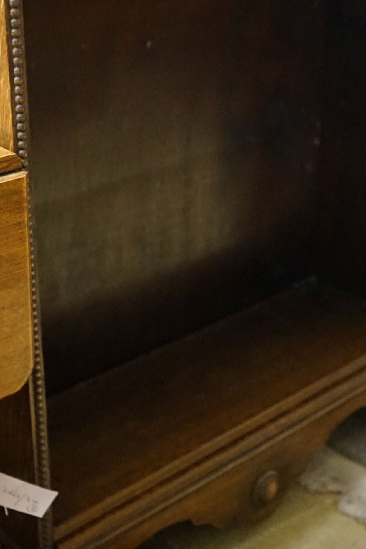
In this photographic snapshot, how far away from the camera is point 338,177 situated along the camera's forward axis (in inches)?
83.8

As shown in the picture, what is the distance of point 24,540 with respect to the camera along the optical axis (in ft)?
4.85

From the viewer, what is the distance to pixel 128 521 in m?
1.54

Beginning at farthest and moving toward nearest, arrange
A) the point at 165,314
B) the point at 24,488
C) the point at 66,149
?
the point at 165,314, the point at 66,149, the point at 24,488

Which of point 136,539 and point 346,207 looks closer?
point 136,539

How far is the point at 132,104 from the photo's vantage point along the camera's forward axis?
1.72 m

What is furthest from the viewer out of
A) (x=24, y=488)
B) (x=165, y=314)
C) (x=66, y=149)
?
(x=165, y=314)

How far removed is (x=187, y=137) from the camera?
1.84 m

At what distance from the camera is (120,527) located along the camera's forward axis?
1530mm

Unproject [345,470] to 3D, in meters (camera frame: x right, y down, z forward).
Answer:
(0.34, 0.41, 2.01)

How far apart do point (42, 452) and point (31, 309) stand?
264 millimetres

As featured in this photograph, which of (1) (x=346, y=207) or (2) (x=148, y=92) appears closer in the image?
(2) (x=148, y=92)

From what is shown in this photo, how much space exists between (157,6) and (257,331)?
2.42 feet

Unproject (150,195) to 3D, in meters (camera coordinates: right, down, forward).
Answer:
(-0.06, -0.16, 1.83)

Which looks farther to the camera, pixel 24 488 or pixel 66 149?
pixel 66 149

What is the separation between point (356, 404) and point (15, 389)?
943mm

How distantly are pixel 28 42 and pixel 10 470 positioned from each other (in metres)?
0.68

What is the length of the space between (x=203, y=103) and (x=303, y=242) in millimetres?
524

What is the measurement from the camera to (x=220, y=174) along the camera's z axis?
1.94m

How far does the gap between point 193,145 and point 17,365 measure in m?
0.81

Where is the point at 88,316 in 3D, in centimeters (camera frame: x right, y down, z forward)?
(-18, 8, 181)

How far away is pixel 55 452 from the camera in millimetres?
1639

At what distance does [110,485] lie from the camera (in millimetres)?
1551
